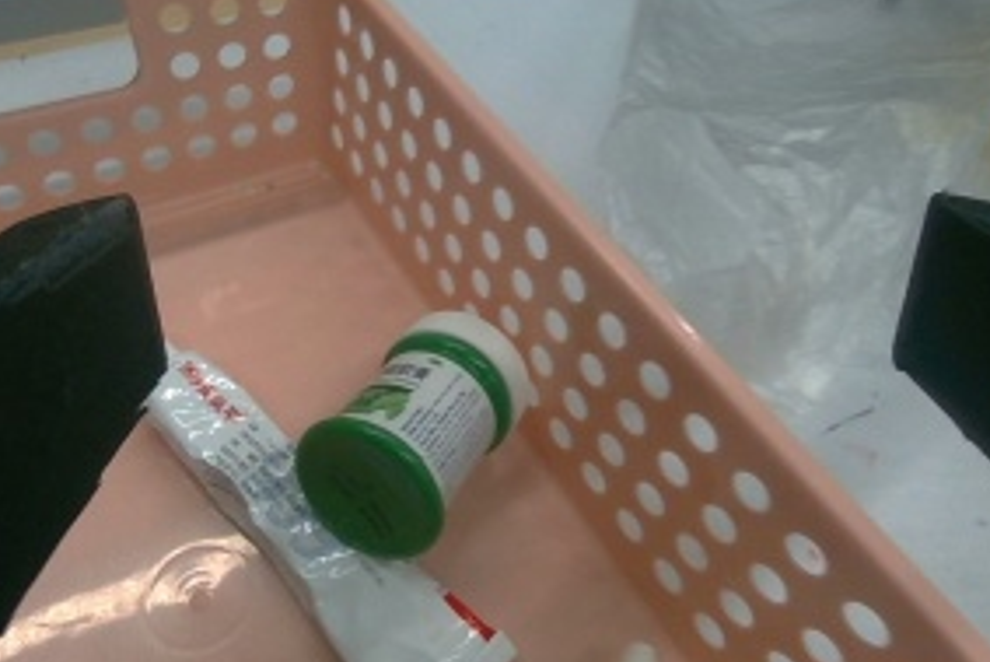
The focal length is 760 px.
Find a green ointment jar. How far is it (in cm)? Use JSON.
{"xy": [390, 453], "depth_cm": 16.7}
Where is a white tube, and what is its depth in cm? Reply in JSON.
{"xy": [411, 639], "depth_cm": 17.9}
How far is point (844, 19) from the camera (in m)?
0.374
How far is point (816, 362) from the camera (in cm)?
26.5
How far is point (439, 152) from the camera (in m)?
0.214
